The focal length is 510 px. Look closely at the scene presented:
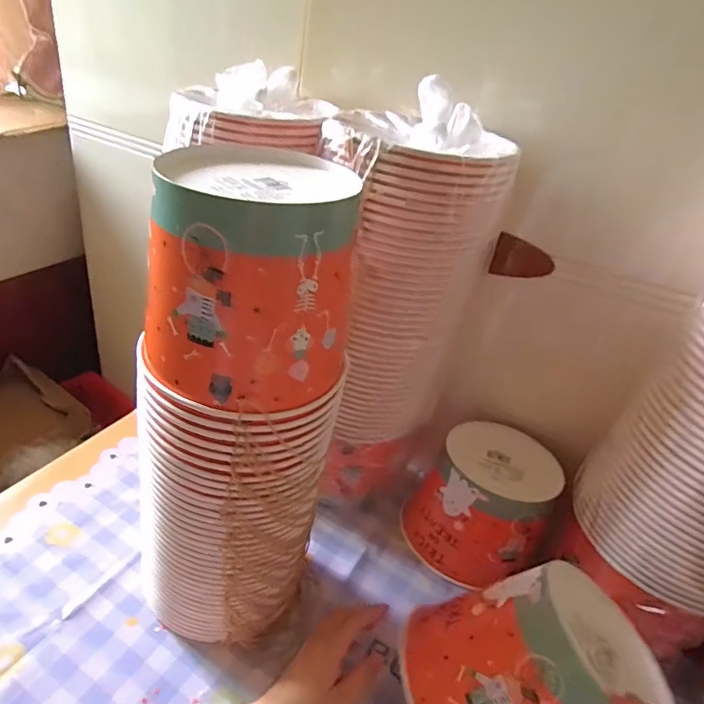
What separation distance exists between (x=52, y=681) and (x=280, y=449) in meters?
0.32

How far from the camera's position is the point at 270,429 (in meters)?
0.34

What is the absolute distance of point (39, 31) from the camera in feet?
3.47

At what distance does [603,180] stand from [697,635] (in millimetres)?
488

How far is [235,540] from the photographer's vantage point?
1.276ft

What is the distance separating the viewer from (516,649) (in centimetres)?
38.3

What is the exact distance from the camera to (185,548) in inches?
15.94

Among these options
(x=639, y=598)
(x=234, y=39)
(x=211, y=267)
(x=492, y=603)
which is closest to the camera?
(x=211, y=267)

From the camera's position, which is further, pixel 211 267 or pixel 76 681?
pixel 76 681

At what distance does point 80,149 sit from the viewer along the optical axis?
2.980 ft

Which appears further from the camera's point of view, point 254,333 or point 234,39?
point 234,39

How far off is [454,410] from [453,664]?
36.9 cm

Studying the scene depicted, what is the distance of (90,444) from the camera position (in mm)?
637

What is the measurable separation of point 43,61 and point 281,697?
1.29 m

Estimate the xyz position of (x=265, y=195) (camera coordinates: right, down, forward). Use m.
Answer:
(-0.057, -0.097, 0.327)

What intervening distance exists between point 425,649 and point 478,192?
37.5 centimetres

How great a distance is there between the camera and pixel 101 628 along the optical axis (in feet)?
1.48

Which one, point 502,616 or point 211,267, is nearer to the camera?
point 211,267

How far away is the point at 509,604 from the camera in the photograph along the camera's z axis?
0.41 meters

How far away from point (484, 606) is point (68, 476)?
0.50 metres

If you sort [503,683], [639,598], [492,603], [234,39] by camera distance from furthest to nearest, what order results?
[234,39], [639,598], [492,603], [503,683]

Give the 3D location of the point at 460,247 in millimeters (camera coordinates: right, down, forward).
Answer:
(88, -88, 480)

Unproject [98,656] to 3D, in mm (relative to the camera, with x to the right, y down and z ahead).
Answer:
(-239, 288, 430)
